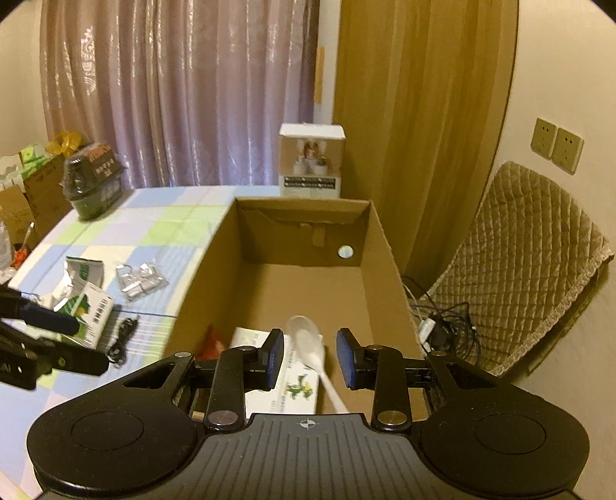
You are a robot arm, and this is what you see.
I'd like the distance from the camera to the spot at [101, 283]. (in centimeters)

About 44.4 centimeters.

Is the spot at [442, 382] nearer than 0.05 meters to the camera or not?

No.

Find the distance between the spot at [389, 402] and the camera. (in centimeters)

About 6.3 centimeters.

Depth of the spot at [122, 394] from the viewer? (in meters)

About 0.057 meters.

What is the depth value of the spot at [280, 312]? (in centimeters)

About 42.1 centimeters.

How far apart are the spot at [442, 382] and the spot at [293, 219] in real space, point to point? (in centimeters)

About 39.5 centimeters.

